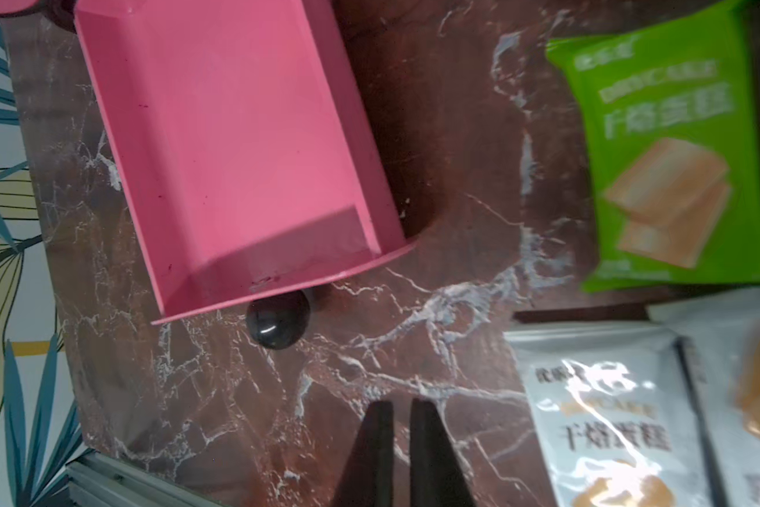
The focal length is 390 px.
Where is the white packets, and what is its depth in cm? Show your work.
Location: (605, 446)
Edge pixels: (542, 456), (694, 421)
Span in pixels = √((694 - 542)² + (456 - 421)²) = 156 px
Actual span ≈ 4.7 cm
Distance = focal length × actual span / span in pixels = 390 × 4.7 / 156 = 11.8 cm
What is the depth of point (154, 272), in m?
0.227
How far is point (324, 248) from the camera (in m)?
0.195
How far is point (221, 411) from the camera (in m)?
0.281
